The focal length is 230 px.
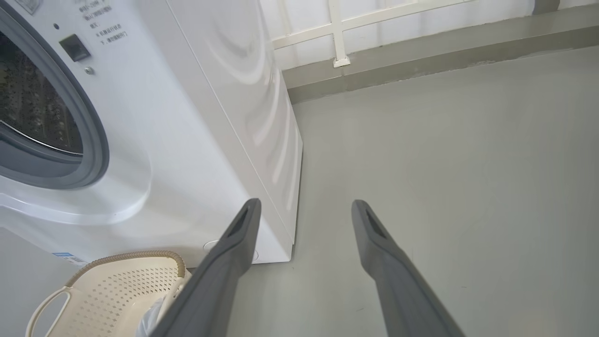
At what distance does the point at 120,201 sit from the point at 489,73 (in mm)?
1125

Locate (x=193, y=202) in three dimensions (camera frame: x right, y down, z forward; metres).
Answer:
(-0.153, 0.051, 0.331)

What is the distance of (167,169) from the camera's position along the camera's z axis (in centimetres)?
28.9

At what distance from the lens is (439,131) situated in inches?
25.24

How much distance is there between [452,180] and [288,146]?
0.379m

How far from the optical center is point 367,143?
68.7 centimetres

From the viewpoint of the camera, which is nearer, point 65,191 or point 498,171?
point 65,191

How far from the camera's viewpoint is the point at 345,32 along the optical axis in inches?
37.05

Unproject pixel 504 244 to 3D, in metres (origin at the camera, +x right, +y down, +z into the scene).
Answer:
(0.354, 0.133, 0.382)

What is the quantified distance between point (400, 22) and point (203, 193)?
104.3cm

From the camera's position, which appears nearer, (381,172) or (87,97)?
(87,97)

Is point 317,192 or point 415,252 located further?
point 317,192

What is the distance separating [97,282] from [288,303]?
39.8cm

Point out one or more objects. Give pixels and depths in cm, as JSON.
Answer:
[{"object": "basket", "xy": [116, 289], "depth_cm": 47.6}, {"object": "low grey kerb", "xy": [421, 51], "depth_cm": 88.8}]

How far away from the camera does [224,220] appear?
356mm

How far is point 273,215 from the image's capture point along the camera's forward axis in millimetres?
393

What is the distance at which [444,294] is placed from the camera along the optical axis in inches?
13.88

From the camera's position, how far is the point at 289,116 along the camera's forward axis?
24.06 inches
